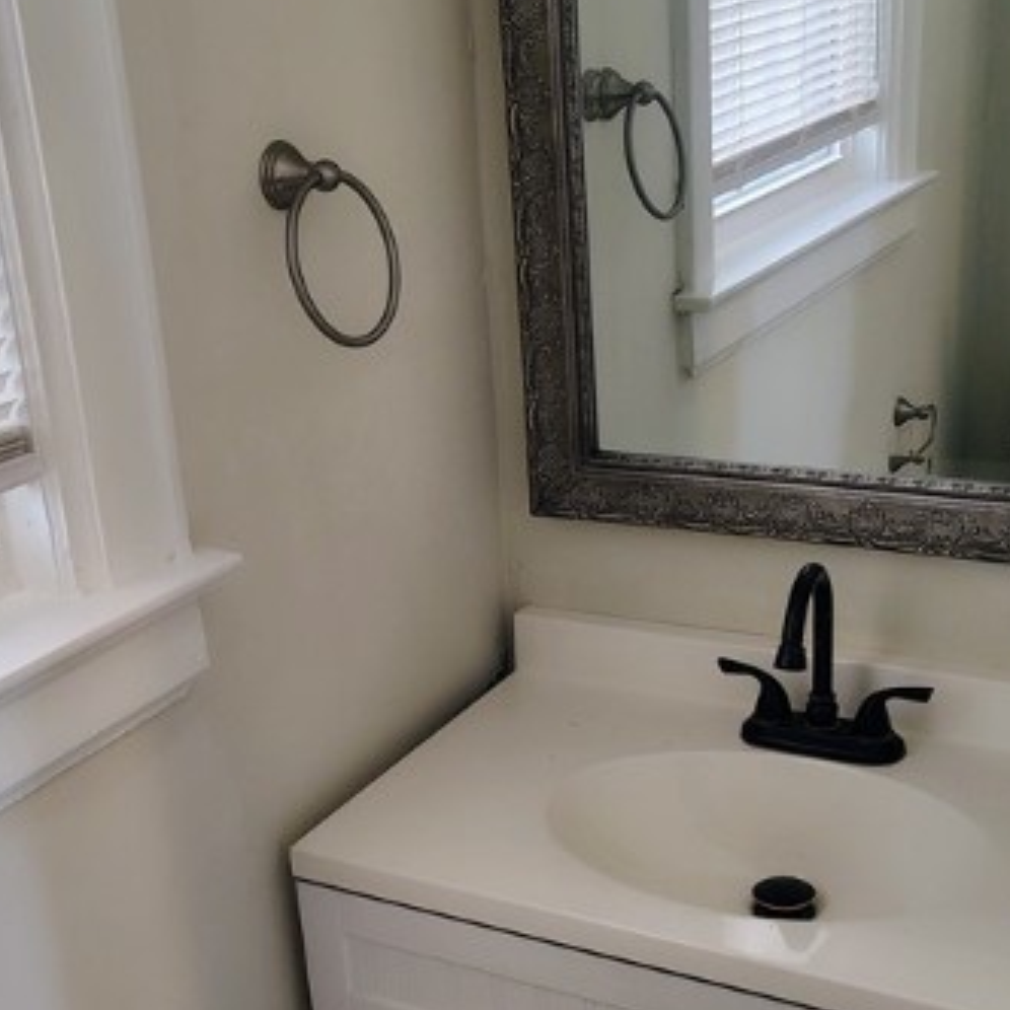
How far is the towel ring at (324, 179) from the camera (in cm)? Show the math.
Endpoints: (287, 141), (356, 352)
Physical size ≈ 19.4 cm
Size in the image = sqrt((356 - 287)^2 + (352 - 141)^2) = 222 px
Focal length ≈ 1620 px
Distance from the camera = focal length * physical size / size in the image = 1620 * 19.4 / 222 = 141.6 cm
